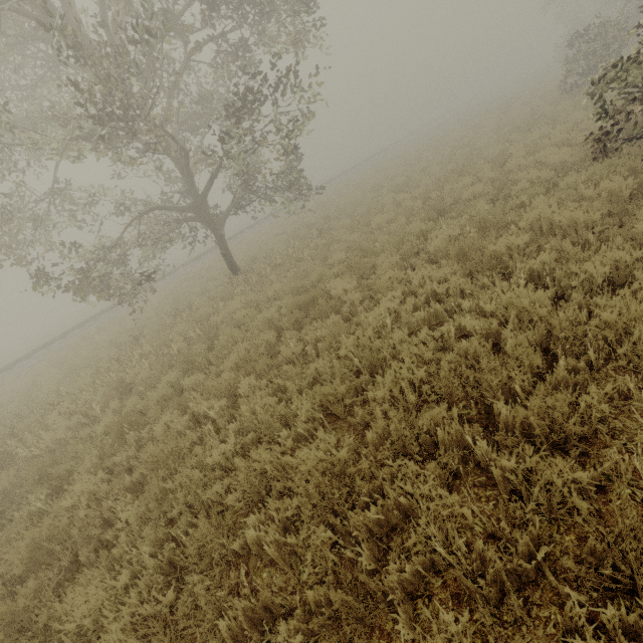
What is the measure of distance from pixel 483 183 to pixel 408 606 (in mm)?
11509

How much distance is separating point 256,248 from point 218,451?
16.1m

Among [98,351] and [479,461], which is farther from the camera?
[98,351]

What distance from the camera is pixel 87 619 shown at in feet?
9.56

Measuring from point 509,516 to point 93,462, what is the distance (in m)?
6.20

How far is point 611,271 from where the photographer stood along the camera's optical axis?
4.26 m

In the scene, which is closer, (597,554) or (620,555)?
(620,555)

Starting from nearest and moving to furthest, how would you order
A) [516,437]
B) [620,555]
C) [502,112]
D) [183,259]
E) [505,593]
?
1. [620,555]
2. [505,593]
3. [516,437]
4. [502,112]
5. [183,259]

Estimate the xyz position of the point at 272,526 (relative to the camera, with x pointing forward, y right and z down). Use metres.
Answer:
(3.05, -0.46, 1.95)

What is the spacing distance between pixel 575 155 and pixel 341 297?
22.8 feet

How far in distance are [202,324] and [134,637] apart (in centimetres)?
757

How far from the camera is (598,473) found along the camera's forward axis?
2.48 meters

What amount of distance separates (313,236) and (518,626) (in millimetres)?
13727

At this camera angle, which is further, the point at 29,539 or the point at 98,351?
the point at 98,351

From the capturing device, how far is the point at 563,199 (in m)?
6.51

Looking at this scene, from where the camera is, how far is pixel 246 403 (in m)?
5.01

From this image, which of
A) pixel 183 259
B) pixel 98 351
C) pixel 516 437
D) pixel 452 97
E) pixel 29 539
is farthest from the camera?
pixel 452 97

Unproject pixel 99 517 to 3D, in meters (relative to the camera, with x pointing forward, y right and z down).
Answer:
(4.50, -3.10, 2.75)

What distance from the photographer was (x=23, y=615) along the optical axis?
332cm

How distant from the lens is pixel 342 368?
4.79m

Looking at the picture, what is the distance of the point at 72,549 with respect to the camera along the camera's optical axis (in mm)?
4551
